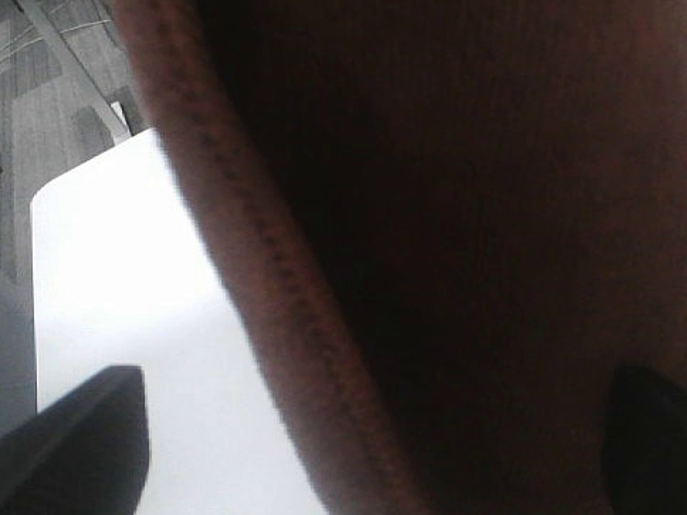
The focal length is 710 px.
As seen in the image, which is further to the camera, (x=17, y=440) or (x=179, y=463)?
(x=179, y=463)

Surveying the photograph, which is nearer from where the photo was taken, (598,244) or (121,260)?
(598,244)

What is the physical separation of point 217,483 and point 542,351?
0.18m

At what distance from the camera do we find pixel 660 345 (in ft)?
0.37

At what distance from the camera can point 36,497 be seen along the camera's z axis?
0.284 ft

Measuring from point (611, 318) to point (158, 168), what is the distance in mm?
287

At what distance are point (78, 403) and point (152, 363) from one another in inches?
8.13

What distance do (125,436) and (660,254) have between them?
0.282 ft

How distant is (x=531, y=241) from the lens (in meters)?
0.10

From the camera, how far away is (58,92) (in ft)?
6.31

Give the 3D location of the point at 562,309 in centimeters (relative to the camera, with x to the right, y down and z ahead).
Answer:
(3.4, 0.8, 11.0)

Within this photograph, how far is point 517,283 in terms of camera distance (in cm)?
10.8

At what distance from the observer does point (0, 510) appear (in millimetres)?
78

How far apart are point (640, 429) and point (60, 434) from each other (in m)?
0.08

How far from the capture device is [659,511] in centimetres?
10.1

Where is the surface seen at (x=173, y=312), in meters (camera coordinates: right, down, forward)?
(-0.073, 0.024, 0.311)

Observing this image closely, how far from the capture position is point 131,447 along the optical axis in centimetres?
11.5

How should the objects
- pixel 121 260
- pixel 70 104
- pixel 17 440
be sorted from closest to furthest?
pixel 17 440 < pixel 121 260 < pixel 70 104

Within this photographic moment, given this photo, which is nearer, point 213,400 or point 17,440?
point 17,440

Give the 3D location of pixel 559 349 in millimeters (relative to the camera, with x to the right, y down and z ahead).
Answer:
(35, 15, 113)

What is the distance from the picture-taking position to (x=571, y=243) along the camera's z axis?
105mm

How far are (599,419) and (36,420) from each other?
0.09m

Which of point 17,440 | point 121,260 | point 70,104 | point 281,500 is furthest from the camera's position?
point 70,104
